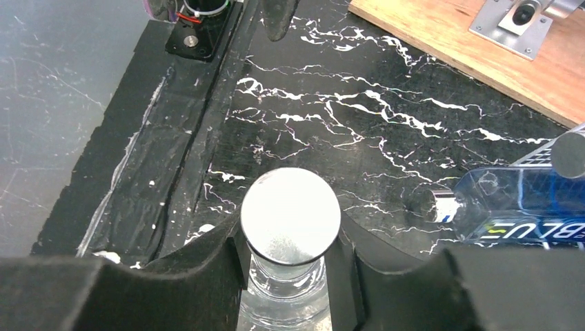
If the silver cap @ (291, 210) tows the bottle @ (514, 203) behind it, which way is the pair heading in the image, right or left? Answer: left
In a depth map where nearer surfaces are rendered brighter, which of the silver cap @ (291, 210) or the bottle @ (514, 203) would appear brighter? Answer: the silver cap
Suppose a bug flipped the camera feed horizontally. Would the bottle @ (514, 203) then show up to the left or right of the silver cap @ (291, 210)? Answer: left
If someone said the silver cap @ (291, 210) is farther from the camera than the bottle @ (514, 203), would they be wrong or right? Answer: wrong
